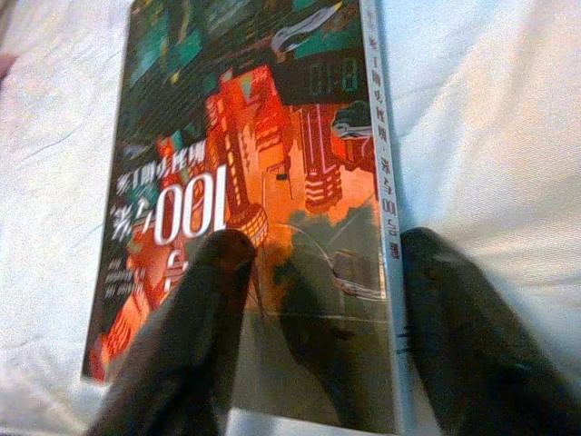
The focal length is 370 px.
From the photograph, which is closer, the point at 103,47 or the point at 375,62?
the point at 375,62

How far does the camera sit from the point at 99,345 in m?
0.157

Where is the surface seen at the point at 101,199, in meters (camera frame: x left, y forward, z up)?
(0.105, 0.206, 0.009)

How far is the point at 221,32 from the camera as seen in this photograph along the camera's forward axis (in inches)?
5.85

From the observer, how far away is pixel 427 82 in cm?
10.2

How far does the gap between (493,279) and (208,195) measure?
0.314 ft

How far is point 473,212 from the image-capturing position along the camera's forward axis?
0.289ft

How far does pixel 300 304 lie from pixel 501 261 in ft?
0.166

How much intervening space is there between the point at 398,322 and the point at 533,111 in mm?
58

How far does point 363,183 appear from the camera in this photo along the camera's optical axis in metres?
0.097

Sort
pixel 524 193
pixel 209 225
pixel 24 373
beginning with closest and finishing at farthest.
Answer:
pixel 524 193, pixel 209 225, pixel 24 373

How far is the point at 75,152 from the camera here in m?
0.248

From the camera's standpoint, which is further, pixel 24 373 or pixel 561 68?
pixel 24 373

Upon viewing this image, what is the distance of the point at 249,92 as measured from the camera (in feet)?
0.436

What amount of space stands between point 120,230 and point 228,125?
7.4cm

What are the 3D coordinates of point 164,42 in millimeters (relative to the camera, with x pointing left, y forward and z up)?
(60, 176, 83)

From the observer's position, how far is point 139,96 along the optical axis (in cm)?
18.3

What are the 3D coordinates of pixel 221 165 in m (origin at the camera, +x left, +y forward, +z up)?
(0.025, 0.135, 0.018)

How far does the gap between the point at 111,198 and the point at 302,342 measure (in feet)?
0.416

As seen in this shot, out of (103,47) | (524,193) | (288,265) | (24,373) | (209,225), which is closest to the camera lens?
(524,193)

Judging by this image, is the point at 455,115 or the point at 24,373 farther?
the point at 24,373

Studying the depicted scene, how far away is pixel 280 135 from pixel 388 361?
0.073 metres

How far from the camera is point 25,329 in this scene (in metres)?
0.223
